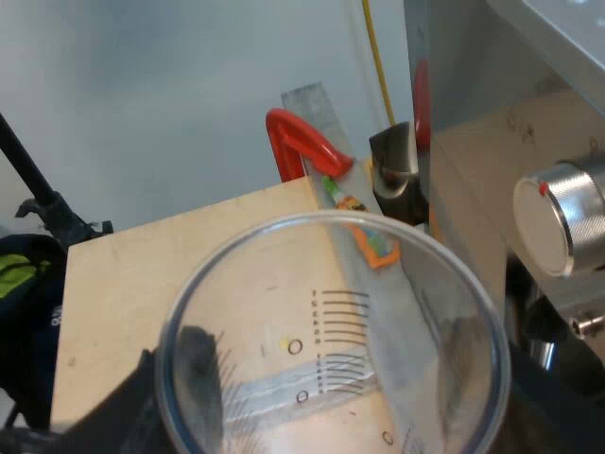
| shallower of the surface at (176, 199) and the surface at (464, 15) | the surface at (464, 15) |
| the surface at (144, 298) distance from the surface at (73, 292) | 8.3 centimetres |
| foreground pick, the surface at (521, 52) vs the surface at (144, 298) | the surface at (521, 52) |
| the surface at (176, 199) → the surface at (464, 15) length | 112.9 centimetres |
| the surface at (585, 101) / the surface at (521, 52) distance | 3.8 centimetres |
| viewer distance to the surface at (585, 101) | 16.9 centimetres |
